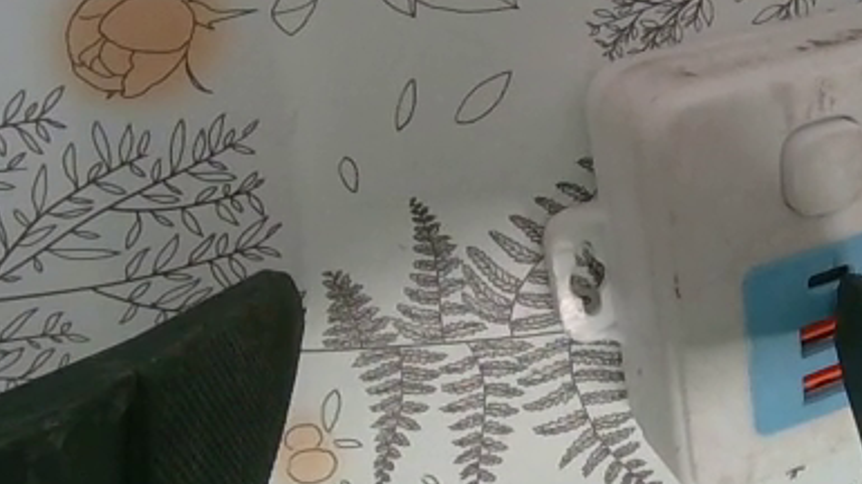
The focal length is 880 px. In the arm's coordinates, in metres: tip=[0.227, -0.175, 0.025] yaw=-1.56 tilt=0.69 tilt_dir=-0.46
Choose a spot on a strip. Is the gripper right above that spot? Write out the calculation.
Strip: at (744, 245)
Where the gripper would land: (531, 254)
Error right in the image: about 0.026 m
Error up in the image: about 0.010 m
Image right, in the arm's axes = (cos(yaw), sin(yaw)) = (cos(-1.56), sin(-1.56)) = (0.011, -1.000)
Image up, in the arm's axes = (-sin(yaw), cos(yaw)) = (1.000, 0.011)
Move = error right * image right + error up * image up = 0.026 * (0.011, -1.000) + 0.010 * (1.000, 0.011) = (0.010, -0.026) m
New position = tip + move = (0.227, -0.175) + (0.010, -0.026) = (0.237, -0.201) m
Length of the move = sqrt(0.010^2 + (-0.026)^2) = 0.028 m
Lined up (within 0.02 m)? 0.028 >= 0.02, so no
